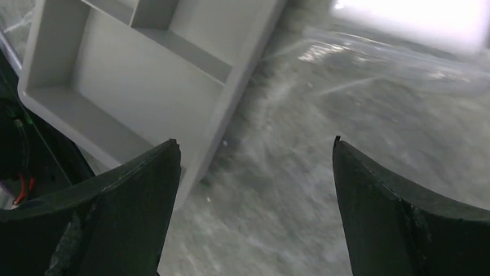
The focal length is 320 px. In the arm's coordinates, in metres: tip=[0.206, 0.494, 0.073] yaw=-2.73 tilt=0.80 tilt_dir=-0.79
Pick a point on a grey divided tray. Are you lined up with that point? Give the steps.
Grey divided tray: pixel (160, 5)
Where the gripper would land if lowered straight down: (286, 128)
Error right in the picture ≈ -0.072 m
Error up in the picture ≈ 0.073 m
Picture right, in the arm's axes = (cos(yaw), sin(yaw)) = (cos(-2.73), sin(-2.73)) = (-0.916, -0.400)
Picture up, in the arm's axes = (-sin(yaw), cos(yaw)) = (0.400, -0.916)
Move = error right · picture right + error up · picture up = -0.072 · (-0.916, -0.400) + 0.073 · (0.400, -0.916) = (0.095, -0.038) m
Target = tip + move = (0.206, 0.494) + (0.095, -0.038) = (0.301, 0.456) m
Length of the move = √(0.095² + (-0.038)²) = 0.102 m
Lined up (within 0.02 m)? 0.102 ≥ 0.02, so no
